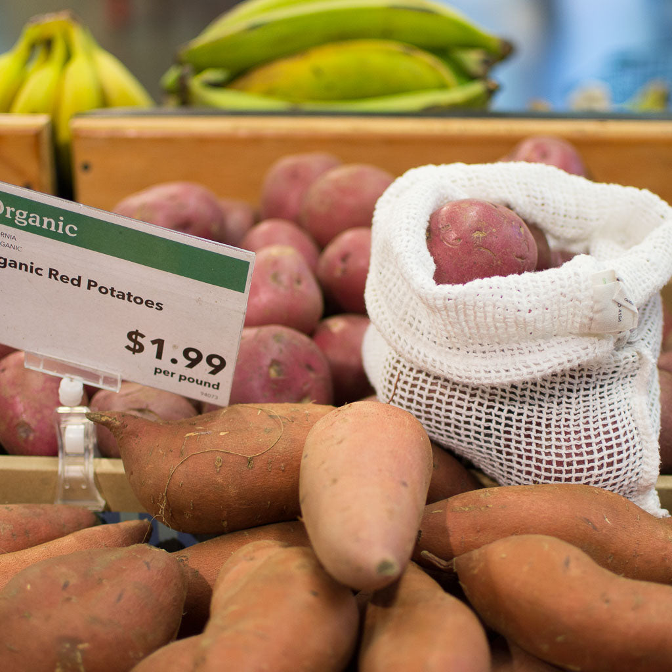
0.05m wide hole, the sweet potato at (216,464) pass or not
Answer in JSON.
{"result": false}
What distance separates the sweet potato at (216,464) from the camera? In meters, please. Answer in JSON.
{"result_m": 0.598}
